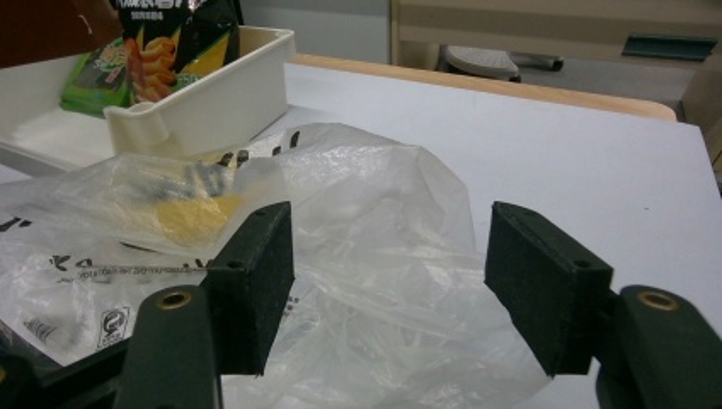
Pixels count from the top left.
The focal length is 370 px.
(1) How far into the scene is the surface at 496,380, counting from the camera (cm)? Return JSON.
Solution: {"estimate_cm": 16.9}
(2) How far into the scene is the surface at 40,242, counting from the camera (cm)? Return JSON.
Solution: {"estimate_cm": 22.0}
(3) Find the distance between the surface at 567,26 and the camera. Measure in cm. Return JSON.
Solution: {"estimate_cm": 120.2}
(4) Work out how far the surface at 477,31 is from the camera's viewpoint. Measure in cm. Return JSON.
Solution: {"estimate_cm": 134.7}
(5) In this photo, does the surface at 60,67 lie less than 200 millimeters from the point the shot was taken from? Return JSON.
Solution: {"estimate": false}
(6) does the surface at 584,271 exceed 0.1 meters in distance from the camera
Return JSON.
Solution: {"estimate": false}
